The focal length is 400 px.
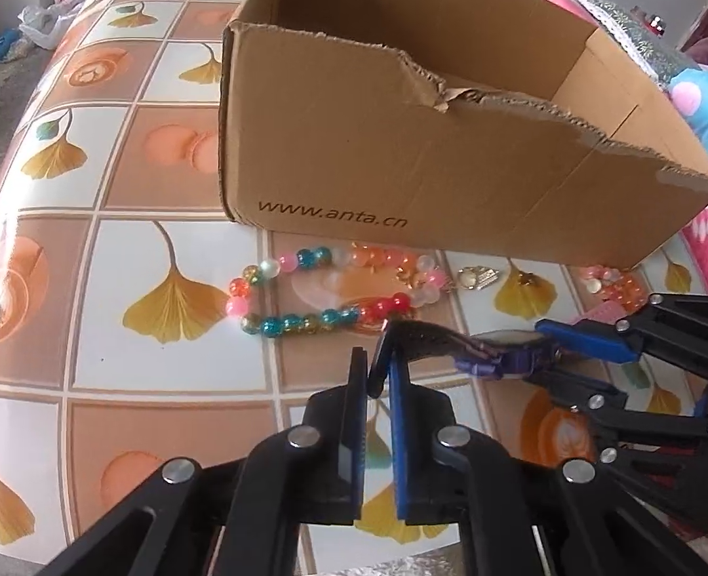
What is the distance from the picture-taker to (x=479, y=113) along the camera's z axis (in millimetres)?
147

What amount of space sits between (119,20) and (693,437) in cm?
54.4

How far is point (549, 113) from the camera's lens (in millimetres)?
144

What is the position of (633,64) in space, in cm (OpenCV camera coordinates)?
(24.7, -19.5, 25.2)

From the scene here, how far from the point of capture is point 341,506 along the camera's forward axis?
0.068 metres

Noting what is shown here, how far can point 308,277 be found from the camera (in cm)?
21.1

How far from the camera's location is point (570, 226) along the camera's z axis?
225mm

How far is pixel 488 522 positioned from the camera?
0.054 metres

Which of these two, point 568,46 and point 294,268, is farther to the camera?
point 568,46

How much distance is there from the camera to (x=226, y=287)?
0.197 m

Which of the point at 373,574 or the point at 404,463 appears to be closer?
the point at 404,463

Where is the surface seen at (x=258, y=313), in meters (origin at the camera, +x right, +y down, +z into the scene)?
(-0.047, 0.013, 0.194)

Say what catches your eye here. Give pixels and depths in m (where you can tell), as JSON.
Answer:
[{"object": "leaf-patterned table", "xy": [147, 367], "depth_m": 0.166}, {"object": "purple watch", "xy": [501, 356]}, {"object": "open cardboard box", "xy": [409, 137], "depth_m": 0.160}]

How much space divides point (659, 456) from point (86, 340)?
26.5cm

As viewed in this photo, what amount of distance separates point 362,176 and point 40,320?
0.588 feet

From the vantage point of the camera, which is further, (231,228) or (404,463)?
(231,228)

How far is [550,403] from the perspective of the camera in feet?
0.677

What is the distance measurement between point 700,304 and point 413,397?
0.192 metres
